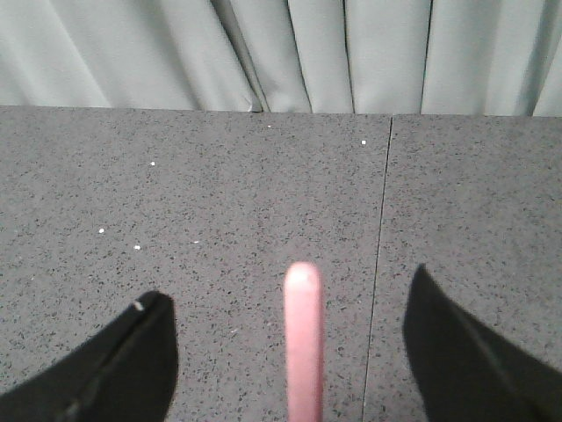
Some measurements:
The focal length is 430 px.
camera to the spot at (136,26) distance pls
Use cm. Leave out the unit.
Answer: 47.1
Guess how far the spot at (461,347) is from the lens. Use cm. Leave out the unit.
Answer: 8.1
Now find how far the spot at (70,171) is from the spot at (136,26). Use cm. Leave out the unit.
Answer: 17.3
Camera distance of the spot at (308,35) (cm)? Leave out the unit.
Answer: 43.0
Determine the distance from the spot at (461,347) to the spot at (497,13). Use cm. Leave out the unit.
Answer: 40.4
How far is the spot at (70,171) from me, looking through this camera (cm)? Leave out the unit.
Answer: 47.7
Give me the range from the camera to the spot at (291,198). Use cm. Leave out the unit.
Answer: 40.3
